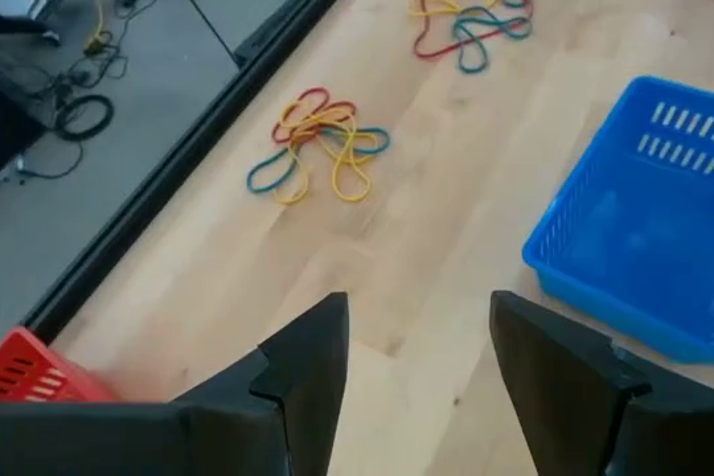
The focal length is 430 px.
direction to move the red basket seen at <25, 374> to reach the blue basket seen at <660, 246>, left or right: right
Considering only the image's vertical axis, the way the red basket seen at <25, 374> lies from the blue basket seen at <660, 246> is down.
